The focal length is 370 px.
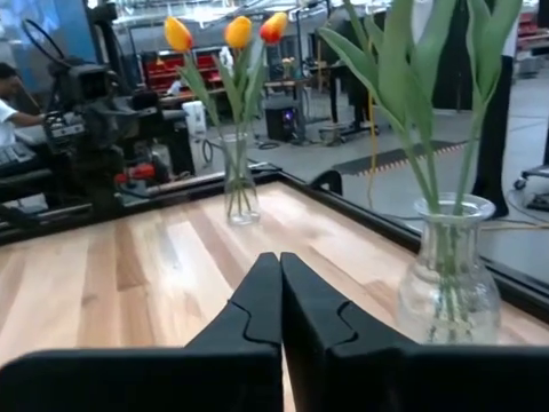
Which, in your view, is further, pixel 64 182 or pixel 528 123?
pixel 528 123

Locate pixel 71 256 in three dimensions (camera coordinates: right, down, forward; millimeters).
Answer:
(-325, 82, 563)

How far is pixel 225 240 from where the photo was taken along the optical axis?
1.845ft

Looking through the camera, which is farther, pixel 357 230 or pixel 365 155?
pixel 365 155

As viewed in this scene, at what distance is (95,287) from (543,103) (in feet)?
17.79

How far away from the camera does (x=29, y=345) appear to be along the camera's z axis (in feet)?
1.20

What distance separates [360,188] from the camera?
10.818ft

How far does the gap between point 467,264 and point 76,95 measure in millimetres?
561

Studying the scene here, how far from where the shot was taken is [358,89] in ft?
16.70

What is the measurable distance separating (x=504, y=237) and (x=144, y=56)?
184.03 inches

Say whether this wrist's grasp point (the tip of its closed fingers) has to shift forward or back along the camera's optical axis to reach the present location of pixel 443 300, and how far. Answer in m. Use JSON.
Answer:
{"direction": "forward", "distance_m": 0.160}

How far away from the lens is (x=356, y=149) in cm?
455.9

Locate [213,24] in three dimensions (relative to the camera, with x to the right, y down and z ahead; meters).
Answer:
(-0.849, -2.493, 5.025)

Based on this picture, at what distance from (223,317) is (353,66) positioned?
0.23 metres

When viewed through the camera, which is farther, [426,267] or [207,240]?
[207,240]

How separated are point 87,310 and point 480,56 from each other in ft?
1.48

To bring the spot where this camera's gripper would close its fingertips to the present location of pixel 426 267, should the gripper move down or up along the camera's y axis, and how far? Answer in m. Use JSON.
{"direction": "down", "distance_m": 0.026}

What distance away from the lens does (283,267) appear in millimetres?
94

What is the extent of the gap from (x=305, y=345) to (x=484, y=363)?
42 mm

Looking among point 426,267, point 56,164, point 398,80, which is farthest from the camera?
point 56,164

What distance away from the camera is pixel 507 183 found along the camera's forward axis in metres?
2.92

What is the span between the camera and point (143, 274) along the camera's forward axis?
0.49m

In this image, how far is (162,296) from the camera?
1.423 feet

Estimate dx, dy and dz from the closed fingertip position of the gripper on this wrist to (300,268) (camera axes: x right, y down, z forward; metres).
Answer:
(0.005, -0.003, -0.016)

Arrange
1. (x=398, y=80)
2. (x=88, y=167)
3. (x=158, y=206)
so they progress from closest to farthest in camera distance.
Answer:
(x=398, y=80), (x=88, y=167), (x=158, y=206)

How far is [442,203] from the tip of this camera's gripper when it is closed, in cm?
20.3

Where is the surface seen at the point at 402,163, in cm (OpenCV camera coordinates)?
(127.1, -43.0, 384.0)
